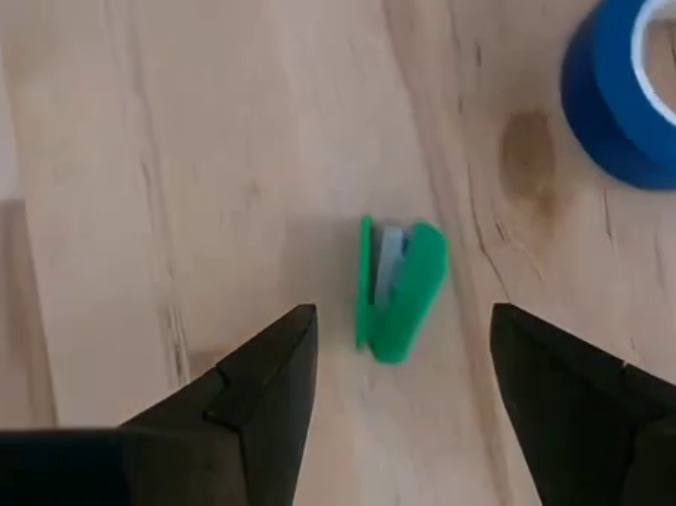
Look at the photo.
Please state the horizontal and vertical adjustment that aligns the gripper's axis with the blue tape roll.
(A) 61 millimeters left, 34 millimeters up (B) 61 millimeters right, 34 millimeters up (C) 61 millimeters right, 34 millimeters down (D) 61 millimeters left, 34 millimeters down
(B)

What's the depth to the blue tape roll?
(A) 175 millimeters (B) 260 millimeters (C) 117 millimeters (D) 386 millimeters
(C)

